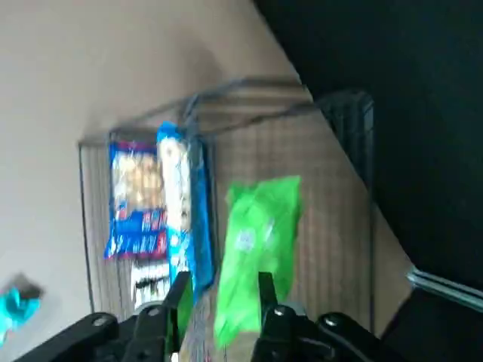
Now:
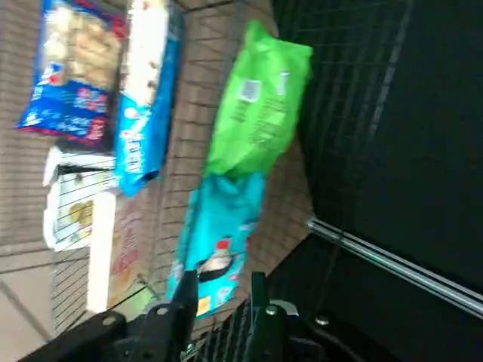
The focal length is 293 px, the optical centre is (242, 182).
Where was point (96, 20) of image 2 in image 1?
[148, 156]
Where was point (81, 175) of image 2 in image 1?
[155, 285]
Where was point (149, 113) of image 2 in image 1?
[188, 238]
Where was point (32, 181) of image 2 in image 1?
[121, 295]
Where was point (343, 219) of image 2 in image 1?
[449, 268]
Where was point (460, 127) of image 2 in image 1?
out of view
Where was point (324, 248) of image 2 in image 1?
[436, 306]
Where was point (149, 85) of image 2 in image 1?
[183, 214]
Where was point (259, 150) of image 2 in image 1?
hidden
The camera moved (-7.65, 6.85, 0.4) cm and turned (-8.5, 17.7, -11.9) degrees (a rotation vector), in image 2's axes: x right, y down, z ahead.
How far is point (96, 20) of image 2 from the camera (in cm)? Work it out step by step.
Same point in image 1: (148, 156)
Lens distortion: small
Corrected for the turn = (148, 156) rotated by (8.5, -17.7, 11.9) degrees = (43, 69)
Disparity in x = 43 - 96 = -53 px
Pixels from centre = 43 - 242 = -199 px
Depth = (focal length * move right - pixels from centre * move ahead) / disparity = (293 * (-7.65) - (-199) * 0.4) / (-53) = (-2241.45 - (-79.6)) / (-53) = -2161.85 / (-53) = 40.8 cm
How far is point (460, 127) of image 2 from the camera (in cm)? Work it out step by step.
Same point in image 1: out of view, so can't triangulate
Depth: about 52.1 cm
